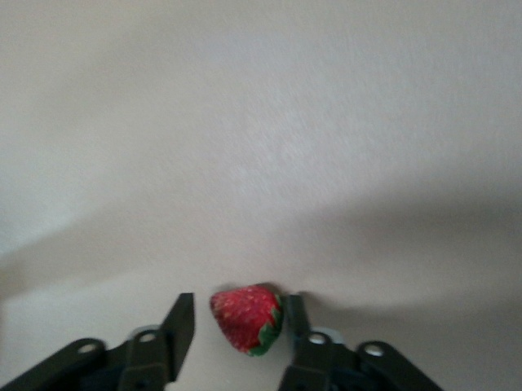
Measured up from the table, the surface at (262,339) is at 0.018m.
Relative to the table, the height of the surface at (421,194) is 0.000m.
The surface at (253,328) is 0.019m above the table.
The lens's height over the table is 0.151m.
